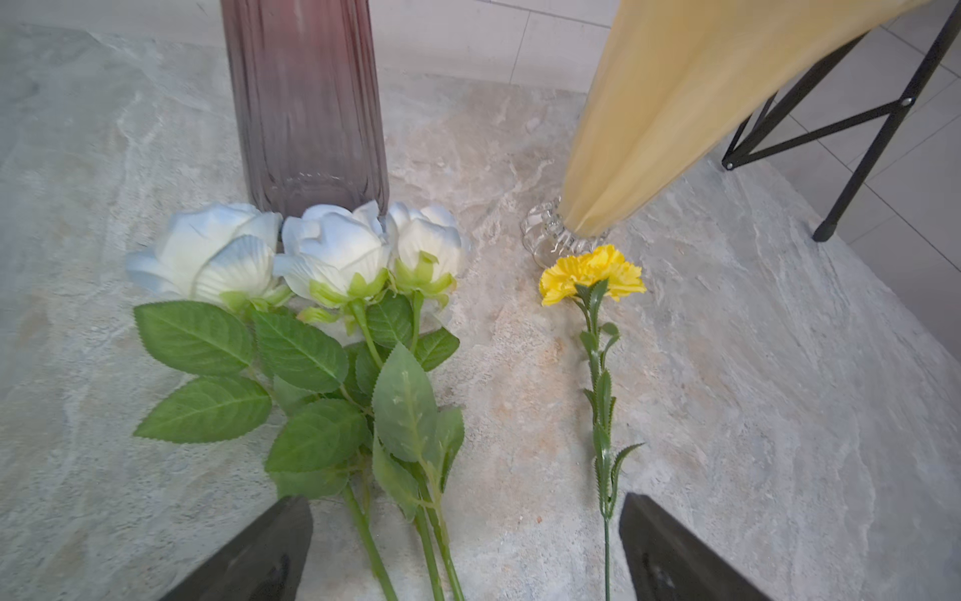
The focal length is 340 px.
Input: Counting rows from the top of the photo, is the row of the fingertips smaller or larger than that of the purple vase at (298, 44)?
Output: Larger
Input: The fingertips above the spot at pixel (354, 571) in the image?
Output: Yep
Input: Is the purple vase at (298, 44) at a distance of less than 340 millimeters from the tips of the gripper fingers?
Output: Yep
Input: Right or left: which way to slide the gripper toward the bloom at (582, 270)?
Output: right
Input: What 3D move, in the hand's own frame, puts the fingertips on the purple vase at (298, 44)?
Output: 84 millimeters to the left, 124 millimeters up and 143 millimeters forward
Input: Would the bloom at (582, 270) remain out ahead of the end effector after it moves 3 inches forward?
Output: Yep
